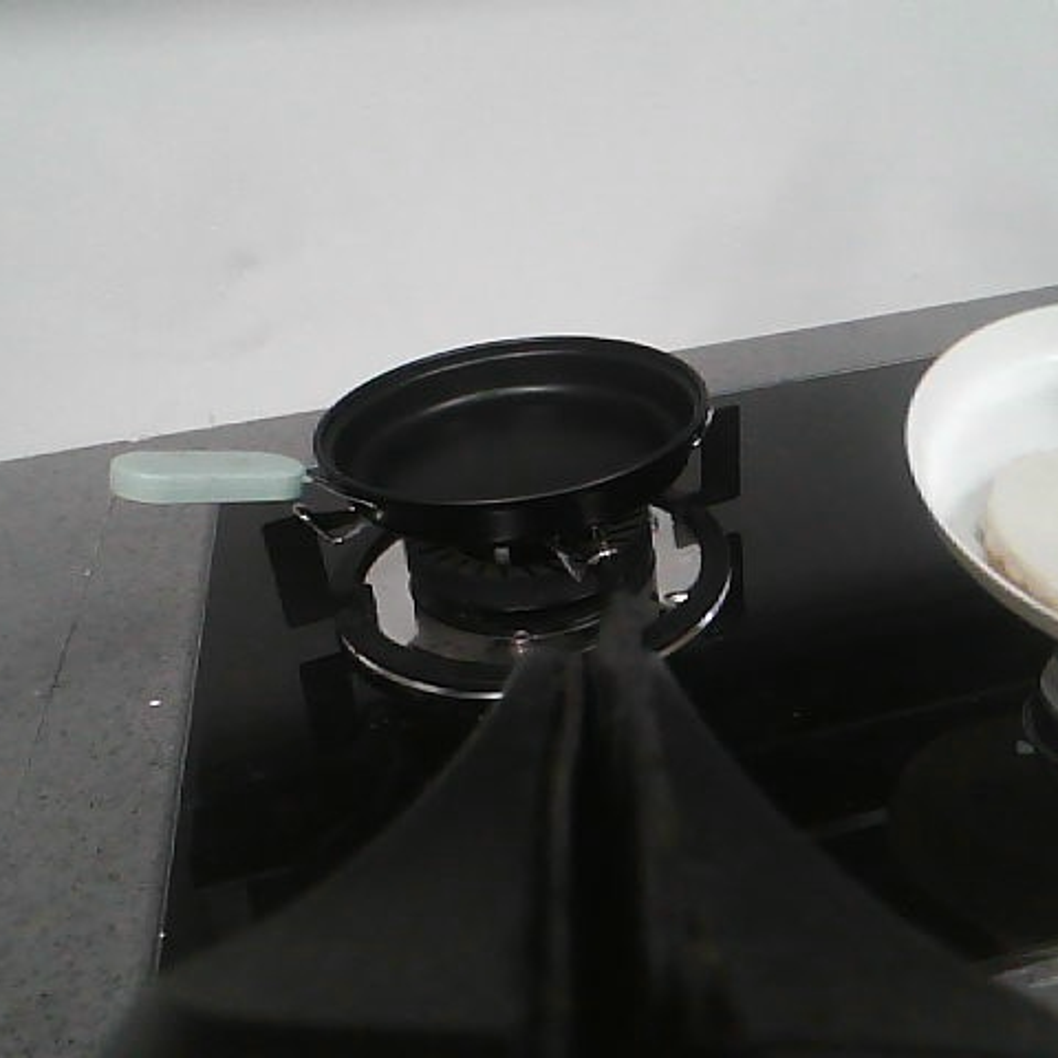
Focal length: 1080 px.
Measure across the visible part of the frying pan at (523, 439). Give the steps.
Actual size ≈ 21.5 cm
Edge pixels: (110, 479), (705, 423)
Size in the image = √((705 - 110)² + (479 - 423)²) = 598 px
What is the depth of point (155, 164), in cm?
62.8
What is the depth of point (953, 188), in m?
0.766
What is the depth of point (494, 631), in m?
0.439
